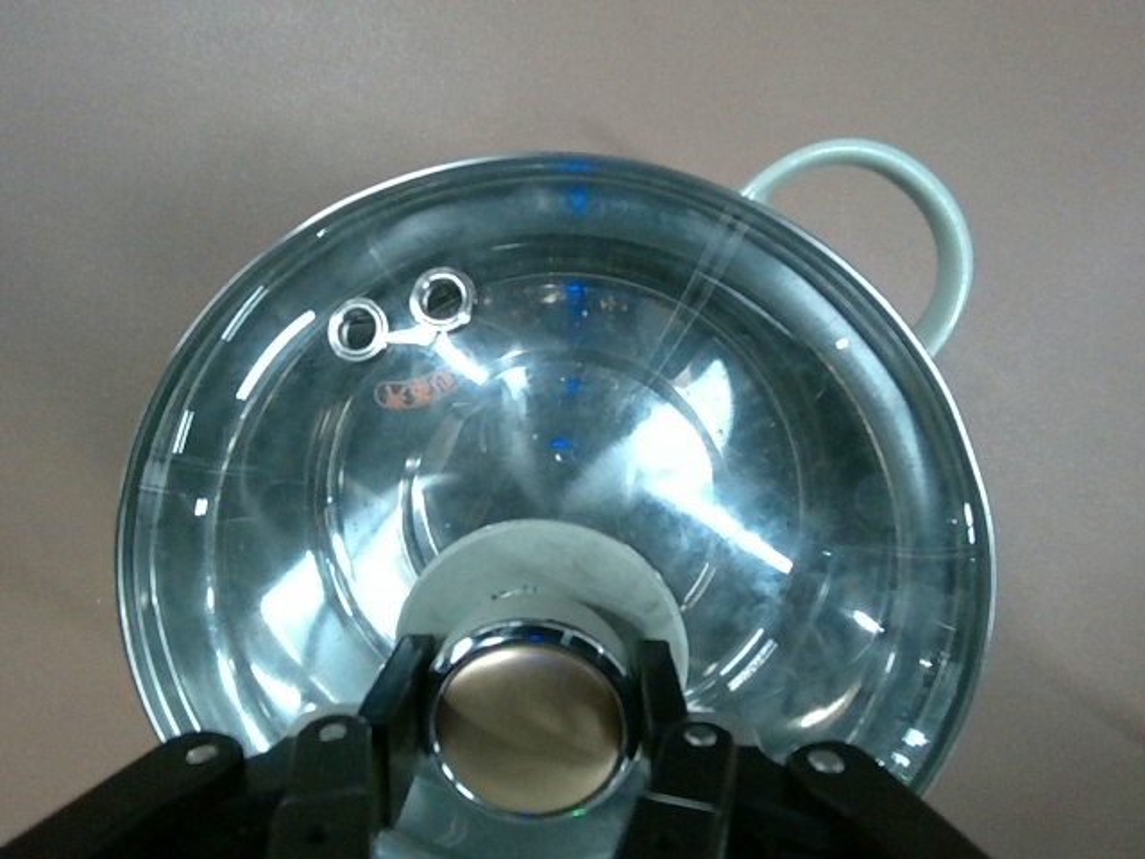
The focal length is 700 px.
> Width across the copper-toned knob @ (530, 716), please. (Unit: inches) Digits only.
1.5
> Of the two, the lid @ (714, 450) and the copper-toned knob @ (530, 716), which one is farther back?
lid
